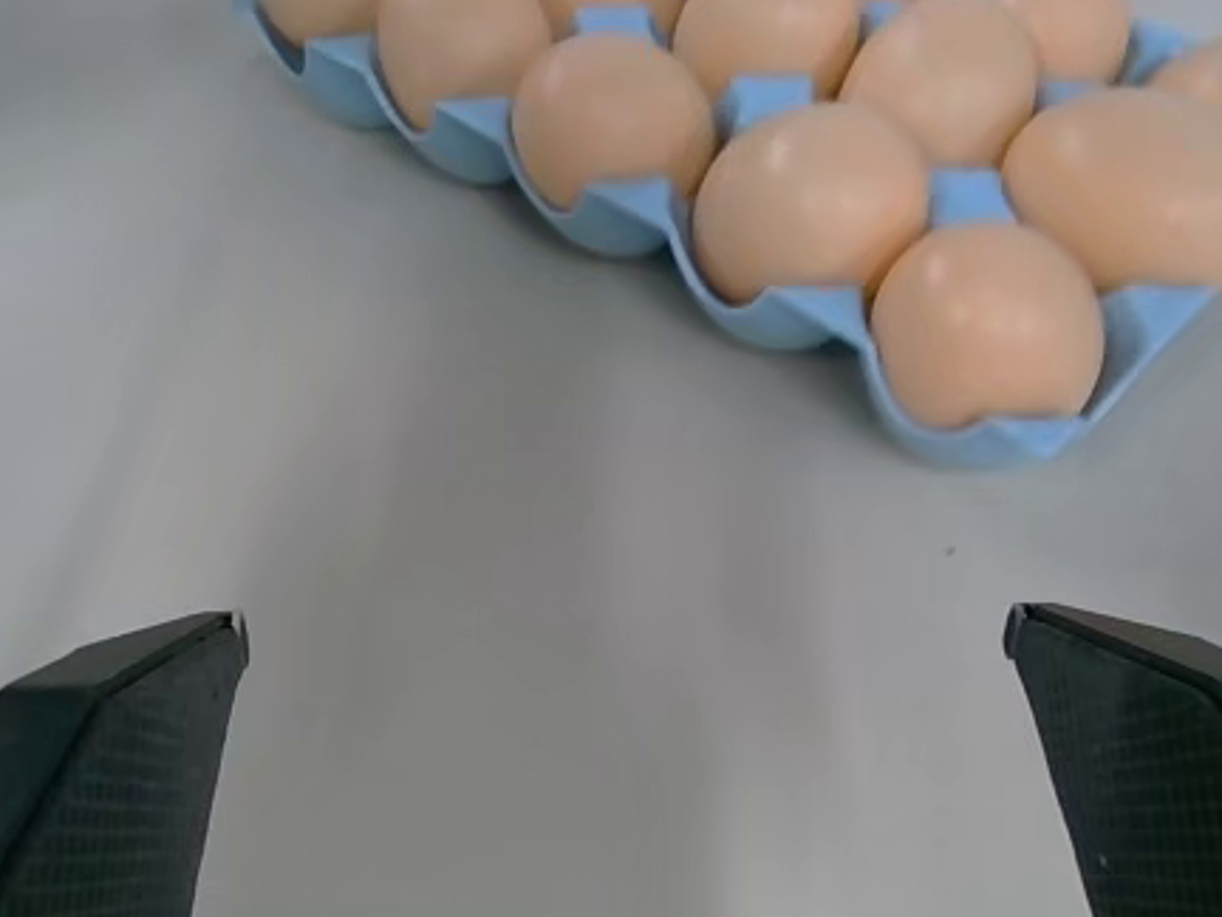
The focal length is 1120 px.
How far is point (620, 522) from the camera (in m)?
0.21
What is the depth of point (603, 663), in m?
0.19
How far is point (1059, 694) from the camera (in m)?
0.09
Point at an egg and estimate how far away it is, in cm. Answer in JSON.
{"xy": [810, 202], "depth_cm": 20.4}
